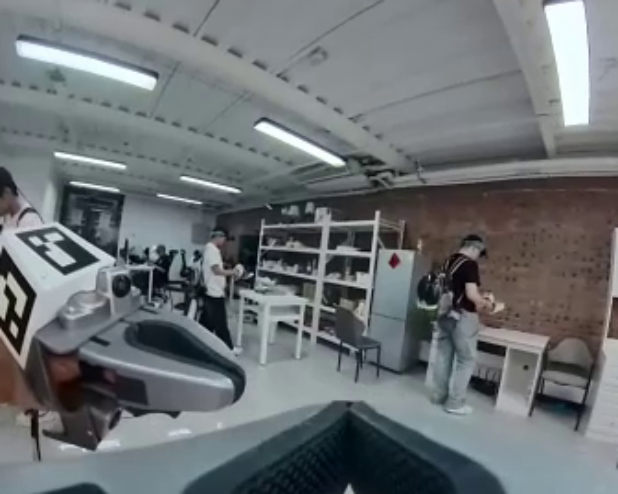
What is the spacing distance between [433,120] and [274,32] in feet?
5.933

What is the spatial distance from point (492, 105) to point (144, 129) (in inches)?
176.10

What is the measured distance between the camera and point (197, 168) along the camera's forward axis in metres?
5.743

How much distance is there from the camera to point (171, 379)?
15.1cm

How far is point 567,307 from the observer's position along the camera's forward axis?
213.0 cm

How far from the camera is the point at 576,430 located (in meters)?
1.472

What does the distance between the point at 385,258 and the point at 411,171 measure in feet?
4.679

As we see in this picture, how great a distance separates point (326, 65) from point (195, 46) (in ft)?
3.523

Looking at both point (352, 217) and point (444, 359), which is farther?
point (352, 217)

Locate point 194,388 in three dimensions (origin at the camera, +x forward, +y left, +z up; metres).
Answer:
(0.154, 0.072, -0.085)

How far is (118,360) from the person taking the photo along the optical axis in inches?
5.76

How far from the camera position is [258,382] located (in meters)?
2.628

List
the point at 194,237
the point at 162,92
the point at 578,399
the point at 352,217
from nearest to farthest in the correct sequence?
the point at 578,399
the point at 162,92
the point at 352,217
the point at 194,237

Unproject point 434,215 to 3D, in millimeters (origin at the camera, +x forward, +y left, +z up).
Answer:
(3552, -1719, 451)

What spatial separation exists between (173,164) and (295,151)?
290.4 cm

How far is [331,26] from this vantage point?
169.0 cm

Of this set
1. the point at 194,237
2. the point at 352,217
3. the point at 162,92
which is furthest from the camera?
the point at 194,237

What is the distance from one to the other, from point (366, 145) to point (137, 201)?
5311mm

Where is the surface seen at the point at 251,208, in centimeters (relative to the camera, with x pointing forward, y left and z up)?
(647.8, 135.5, 90.2)

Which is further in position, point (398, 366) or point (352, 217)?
point (352, 217)

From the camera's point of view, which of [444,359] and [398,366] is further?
[398,366]

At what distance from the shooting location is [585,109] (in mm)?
1230

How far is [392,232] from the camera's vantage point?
4037mm
